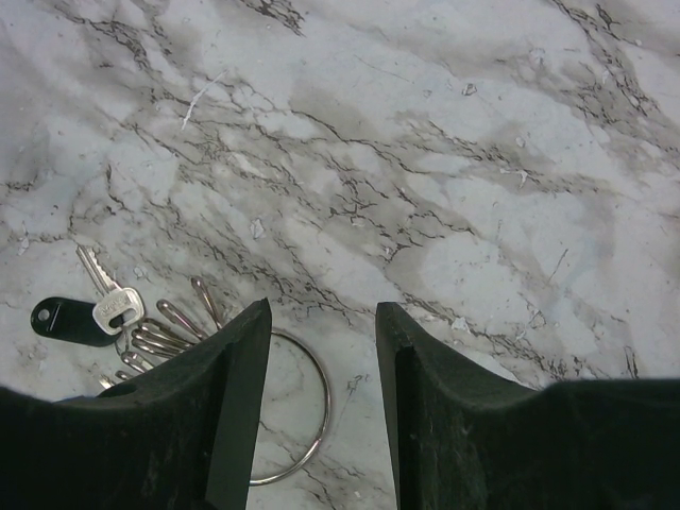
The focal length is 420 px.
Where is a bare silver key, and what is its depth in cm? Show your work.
Location: (119, 300)
Endpoints: (87, 247), (126, 325)
Apparent size = √((126 − 87)² + (325 − 247)²) = 87 px
Actual size ≈ 4.9 cm
Distance from the camera = focal length × actual size / apparent size = 420 × 4.9 / 87 = 23.7 cm
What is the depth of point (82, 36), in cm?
24.0
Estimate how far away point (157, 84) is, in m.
0.238
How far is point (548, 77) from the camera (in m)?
0.239
